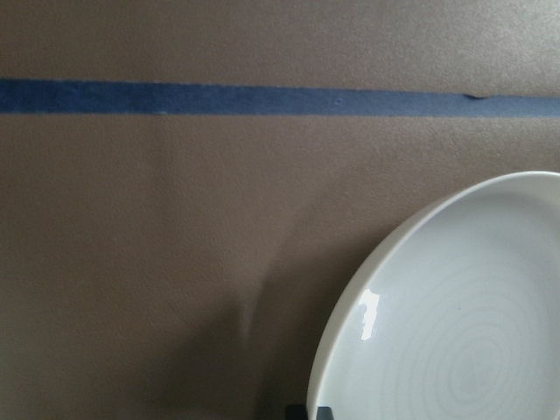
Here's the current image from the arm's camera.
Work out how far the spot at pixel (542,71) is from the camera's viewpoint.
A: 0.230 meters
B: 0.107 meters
A: 0.230 meters
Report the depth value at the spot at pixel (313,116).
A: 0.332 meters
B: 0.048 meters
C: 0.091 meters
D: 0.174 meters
D: 0.174 meters
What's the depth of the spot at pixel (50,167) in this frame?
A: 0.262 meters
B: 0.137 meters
B: 0.137 meters
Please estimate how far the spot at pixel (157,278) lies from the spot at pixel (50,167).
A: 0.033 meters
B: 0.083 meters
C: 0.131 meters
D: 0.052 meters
D: 0.052 meters
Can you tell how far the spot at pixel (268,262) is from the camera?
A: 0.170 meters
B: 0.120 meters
A: 0.170 meters
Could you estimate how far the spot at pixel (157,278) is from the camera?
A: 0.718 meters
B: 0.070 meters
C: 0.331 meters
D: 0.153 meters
D: 0.153 meters
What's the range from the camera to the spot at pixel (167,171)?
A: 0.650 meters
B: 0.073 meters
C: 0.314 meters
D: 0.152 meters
D: 0.152 meters
